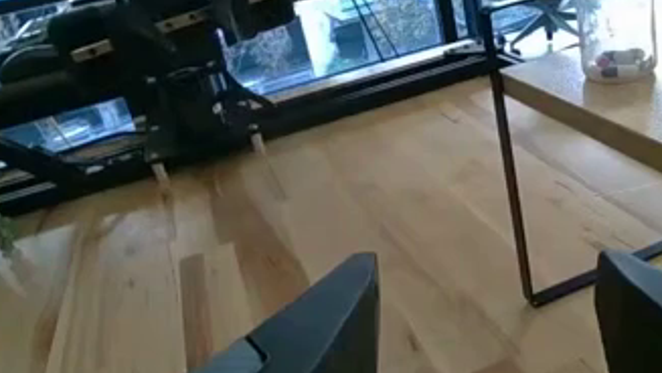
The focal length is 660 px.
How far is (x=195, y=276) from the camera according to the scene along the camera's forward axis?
0.523 metres

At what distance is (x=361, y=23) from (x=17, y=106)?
114.24 inches

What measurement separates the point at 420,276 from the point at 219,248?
0.186m

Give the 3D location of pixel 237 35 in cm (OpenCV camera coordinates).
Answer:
(-7.7, -13.0, 57.7)

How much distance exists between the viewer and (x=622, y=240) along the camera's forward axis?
0.419 meters

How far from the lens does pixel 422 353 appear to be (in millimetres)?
373

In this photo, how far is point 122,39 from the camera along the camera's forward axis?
0.564 metres

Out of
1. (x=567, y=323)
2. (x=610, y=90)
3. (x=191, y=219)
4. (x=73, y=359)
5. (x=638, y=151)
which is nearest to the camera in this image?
(x=638, y=151)

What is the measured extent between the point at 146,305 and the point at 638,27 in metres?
0.387

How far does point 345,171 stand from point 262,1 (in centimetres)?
17.3

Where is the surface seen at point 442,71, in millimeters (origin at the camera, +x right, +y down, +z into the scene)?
(140, -142, 800)

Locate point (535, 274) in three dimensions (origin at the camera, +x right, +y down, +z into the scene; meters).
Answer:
(0.132, 0.057, 0.410)

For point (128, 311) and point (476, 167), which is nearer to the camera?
point (128, 311)

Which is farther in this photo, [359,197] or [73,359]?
[359,197]

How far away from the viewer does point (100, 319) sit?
0.503 m

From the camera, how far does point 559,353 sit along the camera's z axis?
13.47 inches

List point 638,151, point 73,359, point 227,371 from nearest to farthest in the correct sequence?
point 227,371 → point 638,151 → point 73,359

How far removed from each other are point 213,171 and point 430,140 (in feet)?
0.762

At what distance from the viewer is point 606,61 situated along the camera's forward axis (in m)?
0.274

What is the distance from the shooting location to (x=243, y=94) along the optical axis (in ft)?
2.561

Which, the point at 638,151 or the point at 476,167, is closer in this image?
the point at 638,151

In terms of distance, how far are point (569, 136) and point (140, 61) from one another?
382 mm

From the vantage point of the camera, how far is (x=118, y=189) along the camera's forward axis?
74.2 centimetres
